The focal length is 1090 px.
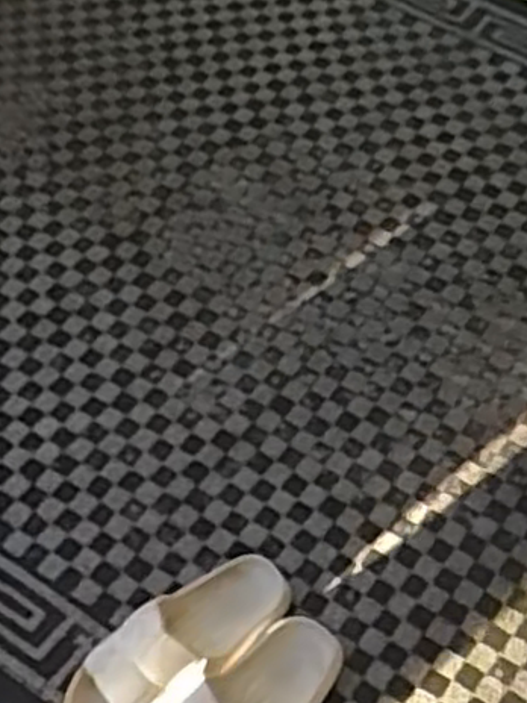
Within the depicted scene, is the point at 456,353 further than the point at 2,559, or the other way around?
the point at 456,353

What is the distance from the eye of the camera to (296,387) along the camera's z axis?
1.18 m

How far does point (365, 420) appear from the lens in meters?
1.15

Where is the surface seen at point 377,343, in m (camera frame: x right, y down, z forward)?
(0.126, -0.008, 1.209)

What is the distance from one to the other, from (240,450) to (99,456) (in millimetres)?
145

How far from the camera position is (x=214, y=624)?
3.230ft

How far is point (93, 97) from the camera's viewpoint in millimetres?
1472

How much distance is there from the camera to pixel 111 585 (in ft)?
3.41

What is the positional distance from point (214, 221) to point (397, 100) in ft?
1.03

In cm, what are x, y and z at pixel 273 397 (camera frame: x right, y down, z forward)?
(1.1, 5.0, 116.8)

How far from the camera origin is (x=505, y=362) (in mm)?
1194

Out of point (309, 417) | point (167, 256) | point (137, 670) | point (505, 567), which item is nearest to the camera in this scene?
point (137, 670)

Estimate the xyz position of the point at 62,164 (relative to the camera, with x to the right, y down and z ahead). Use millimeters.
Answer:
(-240, -220, 1394)

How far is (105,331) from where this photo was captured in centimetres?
123.0

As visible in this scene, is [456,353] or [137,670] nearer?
[137,670]

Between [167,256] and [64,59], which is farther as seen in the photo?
[64,59]

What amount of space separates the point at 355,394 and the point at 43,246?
0.41 meters

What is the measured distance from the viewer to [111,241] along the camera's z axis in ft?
4.32

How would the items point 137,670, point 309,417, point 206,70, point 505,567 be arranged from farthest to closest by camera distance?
point 206,70
point 309,417
point 505,567
point 137,670

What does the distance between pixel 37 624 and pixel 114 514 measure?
0.13 meters

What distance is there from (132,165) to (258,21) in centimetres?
30.6

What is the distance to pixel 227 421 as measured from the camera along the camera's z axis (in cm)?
115.3

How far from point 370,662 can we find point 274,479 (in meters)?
0.22
